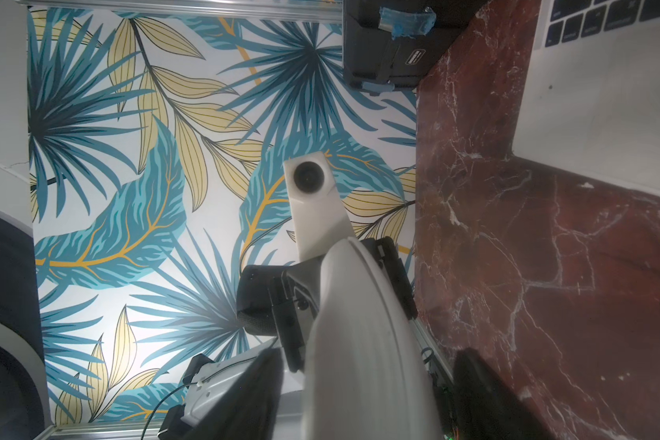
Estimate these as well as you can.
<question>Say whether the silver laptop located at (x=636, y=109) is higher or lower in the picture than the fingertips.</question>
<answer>Higher</answer>
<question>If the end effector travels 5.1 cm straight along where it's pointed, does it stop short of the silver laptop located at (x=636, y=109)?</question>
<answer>Yes</answer>
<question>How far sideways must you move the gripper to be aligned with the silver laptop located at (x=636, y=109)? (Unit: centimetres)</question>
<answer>17.3 right</answer>
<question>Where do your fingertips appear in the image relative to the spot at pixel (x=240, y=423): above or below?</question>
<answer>Above</answer>
